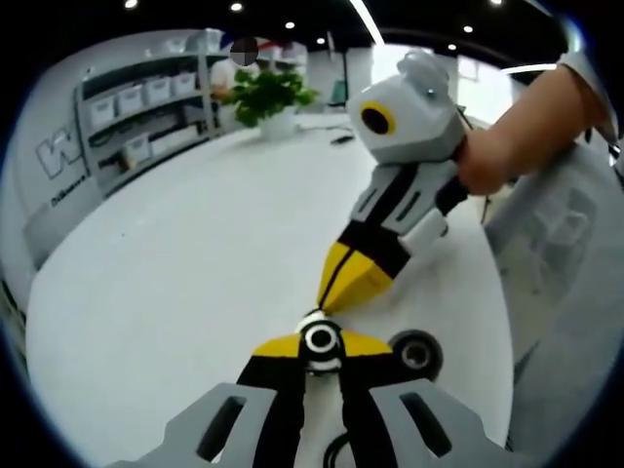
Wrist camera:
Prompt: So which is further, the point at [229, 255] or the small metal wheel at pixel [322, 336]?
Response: the point at [229, 255]

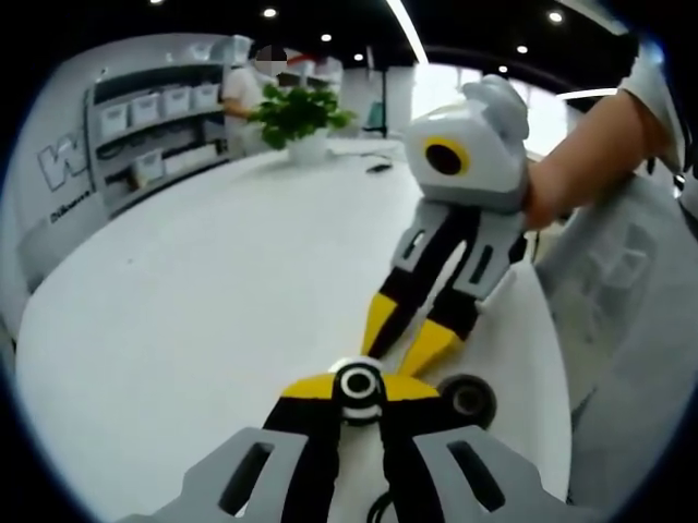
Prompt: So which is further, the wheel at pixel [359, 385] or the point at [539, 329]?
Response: the point at [539, 329]

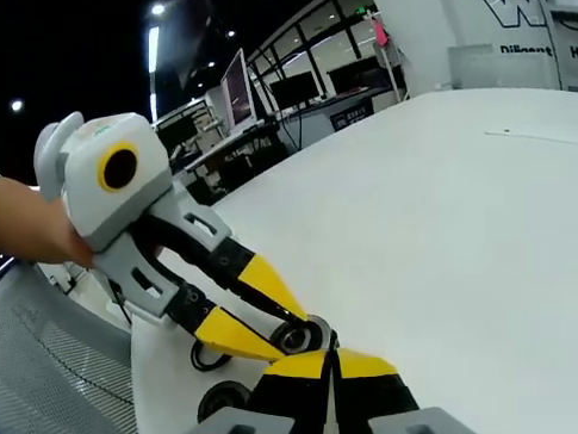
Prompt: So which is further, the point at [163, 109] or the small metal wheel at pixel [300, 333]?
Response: the point at [163, 109]

